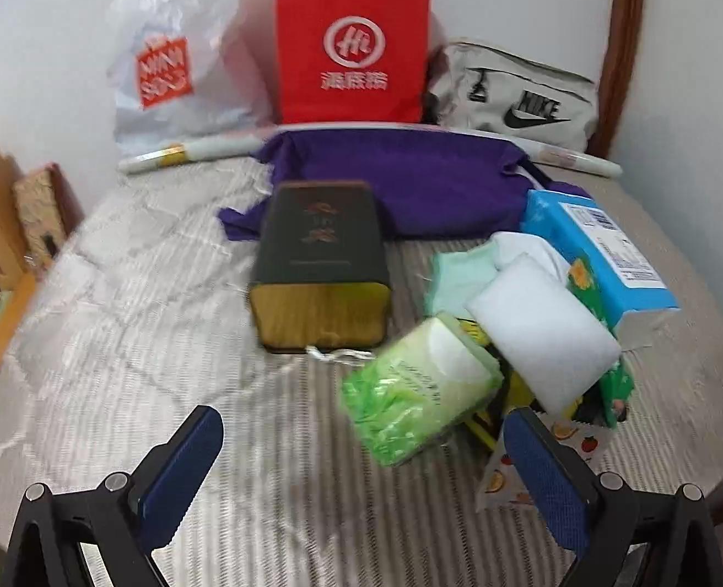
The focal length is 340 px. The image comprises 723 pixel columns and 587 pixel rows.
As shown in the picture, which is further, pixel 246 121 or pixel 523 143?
pixel 523 143

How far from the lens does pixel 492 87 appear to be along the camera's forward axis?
45.1 cm

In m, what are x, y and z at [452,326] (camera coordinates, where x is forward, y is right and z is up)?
(0.172, 0.047, -0.017)

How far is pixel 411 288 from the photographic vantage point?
263 millimetres

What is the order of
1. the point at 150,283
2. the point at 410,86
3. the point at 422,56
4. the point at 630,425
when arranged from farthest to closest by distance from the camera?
1. the point at 410,86
2. the point at 422,56
3. the point at 150,283
4. the point at 630,425

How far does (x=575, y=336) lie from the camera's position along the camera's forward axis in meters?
0.144

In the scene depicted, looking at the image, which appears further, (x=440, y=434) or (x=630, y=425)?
(x=630, y=425)

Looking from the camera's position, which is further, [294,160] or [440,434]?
[294,160]

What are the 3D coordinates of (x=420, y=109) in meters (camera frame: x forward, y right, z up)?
(0.496, 0.097, 0.306)

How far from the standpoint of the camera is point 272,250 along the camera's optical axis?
0.190m

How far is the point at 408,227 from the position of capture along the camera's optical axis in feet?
0.963

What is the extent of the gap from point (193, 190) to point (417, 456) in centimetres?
38.5

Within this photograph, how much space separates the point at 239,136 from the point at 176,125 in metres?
0.101

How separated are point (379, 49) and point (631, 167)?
2.044ft

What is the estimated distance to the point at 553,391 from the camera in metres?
0.140

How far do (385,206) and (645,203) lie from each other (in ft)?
2.244

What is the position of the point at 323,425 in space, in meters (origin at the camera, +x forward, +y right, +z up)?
(0.182, -0.022, -0.075)

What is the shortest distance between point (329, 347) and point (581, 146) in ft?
1.992

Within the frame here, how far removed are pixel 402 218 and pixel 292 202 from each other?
10.3 cm

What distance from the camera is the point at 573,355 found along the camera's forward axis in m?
0.140

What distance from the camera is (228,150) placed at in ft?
1.383

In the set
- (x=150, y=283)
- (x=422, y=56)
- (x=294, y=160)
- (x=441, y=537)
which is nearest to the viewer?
(x=441, y=537)

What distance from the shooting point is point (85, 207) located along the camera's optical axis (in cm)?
58.6
